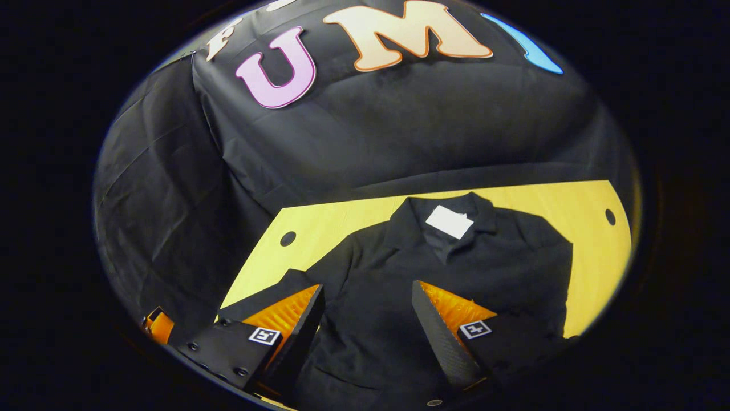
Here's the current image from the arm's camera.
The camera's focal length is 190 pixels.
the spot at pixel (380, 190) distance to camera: 60.1 centimetres
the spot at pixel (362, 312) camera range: 24.3 centimetres
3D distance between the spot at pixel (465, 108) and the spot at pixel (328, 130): 37.6 centimetres
